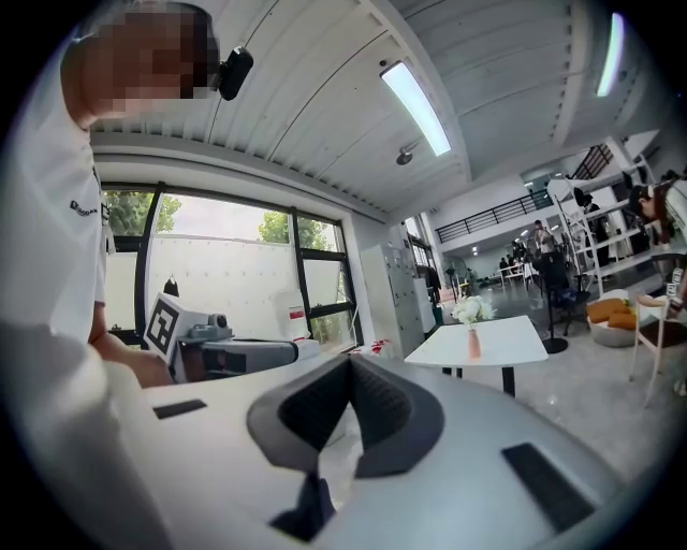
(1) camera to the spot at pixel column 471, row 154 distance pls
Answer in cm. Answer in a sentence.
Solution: It's about 182 centimeters away.
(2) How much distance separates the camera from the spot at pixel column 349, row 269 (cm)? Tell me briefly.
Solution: 270 centimeters.
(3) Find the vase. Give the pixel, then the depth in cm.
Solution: column 472, row 342, 62 centimeters
